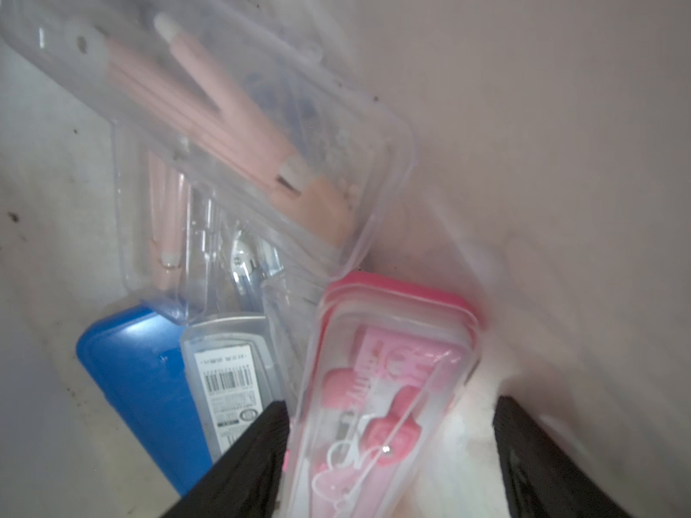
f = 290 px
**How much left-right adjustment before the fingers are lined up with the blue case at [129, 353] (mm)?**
left: 121 mm

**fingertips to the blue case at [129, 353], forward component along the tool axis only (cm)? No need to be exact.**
4 cm

